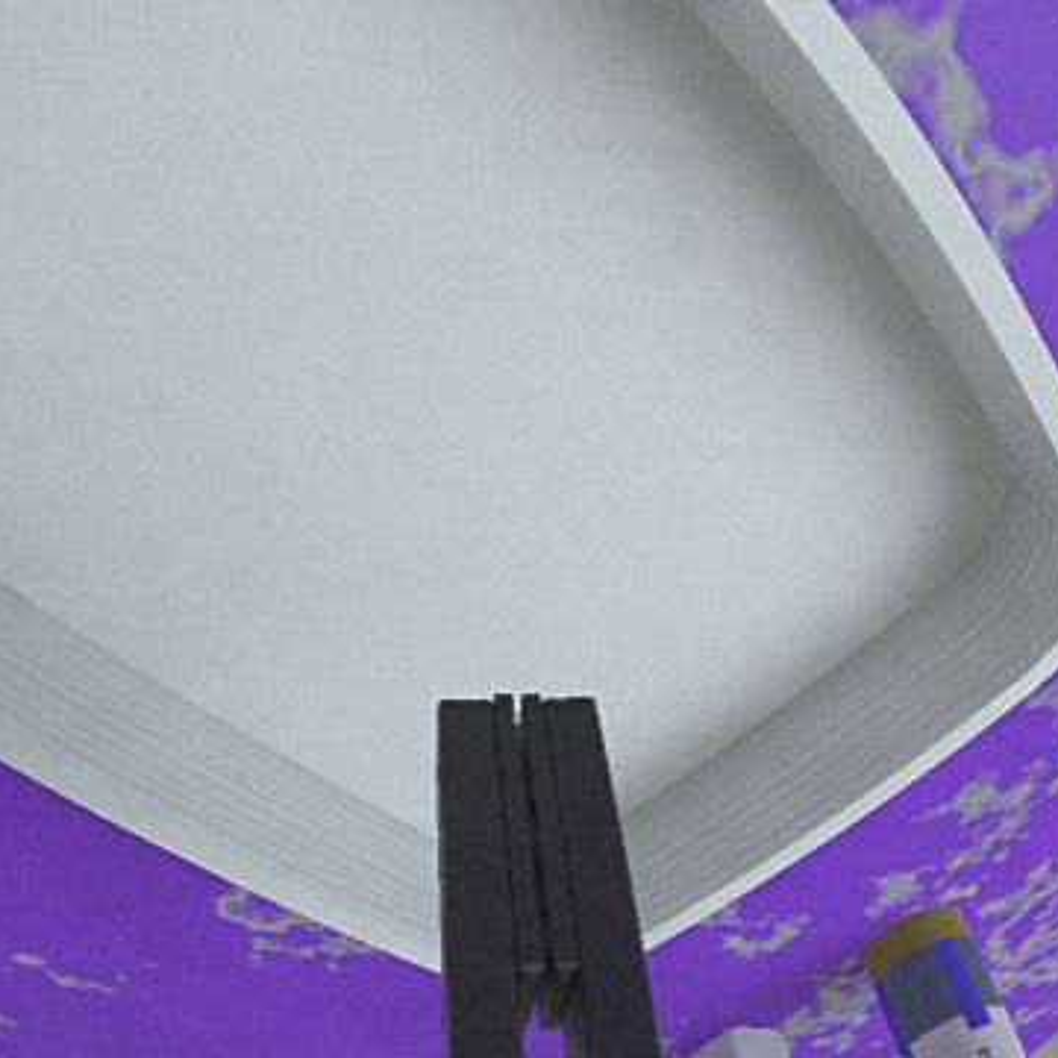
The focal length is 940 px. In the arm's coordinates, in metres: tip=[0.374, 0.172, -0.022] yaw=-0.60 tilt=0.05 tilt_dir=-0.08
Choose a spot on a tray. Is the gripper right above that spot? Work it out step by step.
Tray: pixel (374, 415)
Spot straight below the gripper: (457, 441)
Gap right in the image ~ -0.016 m
Gap up in the image ~ 0.006 m
Image right, in the arm's axes = (cos(yaw), sin(yaw)) = (cos(-0.60), sin(-0.60)) = (0.825, -0.565)
Image up, in the arm's axes = (-sin(yaw), cos(yaw)) = (0.565, 0.825)
Move = gap right * image right + gap up * image up = -0.016 * (0.825, -0.565) + 0.006 * (0.565, 0.825) = (-0.010, 0.014) m
Goal = tip + move = (0.374, 0.172) + (-0.010, 0.014) = (0.364, 0.186) m
Length of the move = sqrt((-0.010)**2 + 0.014**2) = 0.017 m
Lined up (within 0.02 m)? 0.017 < 0.02, so yes
